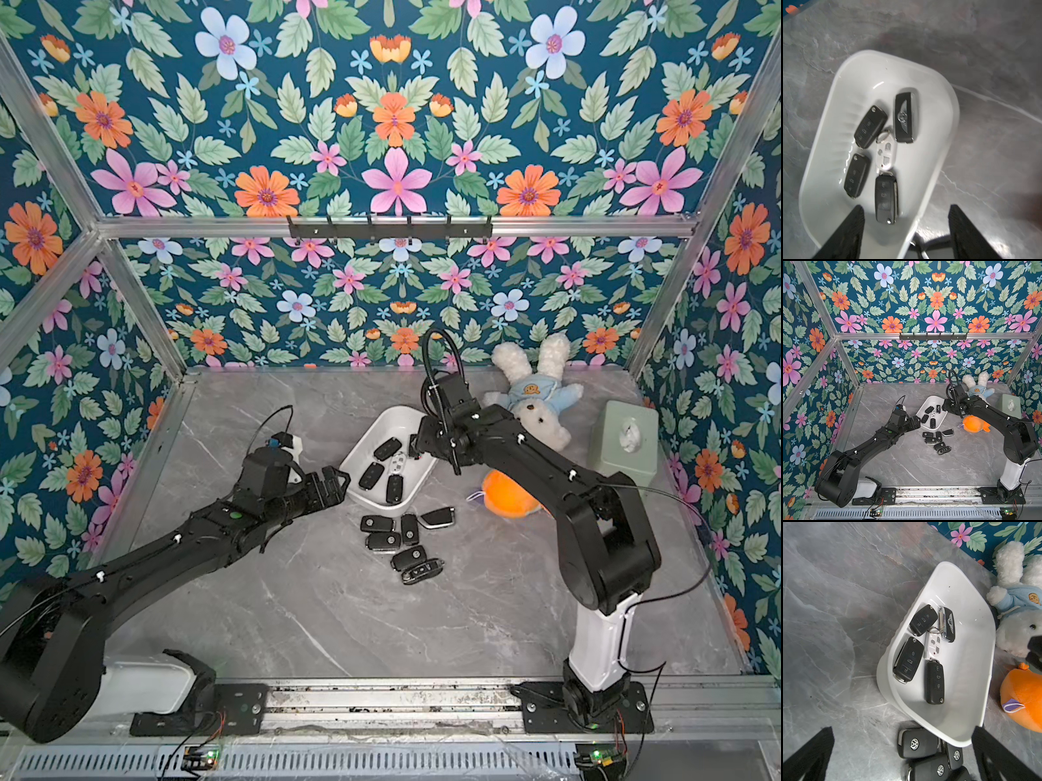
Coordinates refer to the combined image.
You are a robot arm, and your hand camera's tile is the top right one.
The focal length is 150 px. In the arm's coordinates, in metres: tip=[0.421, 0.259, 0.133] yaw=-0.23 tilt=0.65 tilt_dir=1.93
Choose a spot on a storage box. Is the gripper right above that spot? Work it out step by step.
Storage box: pixel (818, 199)
Where the gripper would land: (935, 174)
Gap right in the image ~ -0.155 m
Gap up in the image ~ -0.035 m
Image right, in the arm's axes = (cos(yaw), sin(yaw)) = (cos(-0.23), sin(-0.23)) = (0.974, -0.228)
Image up, in the arm's axes = (-sin(yaw), cos(yaw)) = (0.228, 0.974)
Move = gap right * image right + gap up * image up = -0.155 * (0.974, -0.228) + (-0.035) * (0.228, 0.974) = (-0.159, 0.001) m
Goal = tip + move = (0.421, 0.259) + (-0.159, 0.001) = (0.262, 0.260) m
Length of the move = sqrt((-0.159)**2 + 0.001**2) = 0.159 m
Lined up (within 0.02 m)? 0.159 >= 0.02, so no
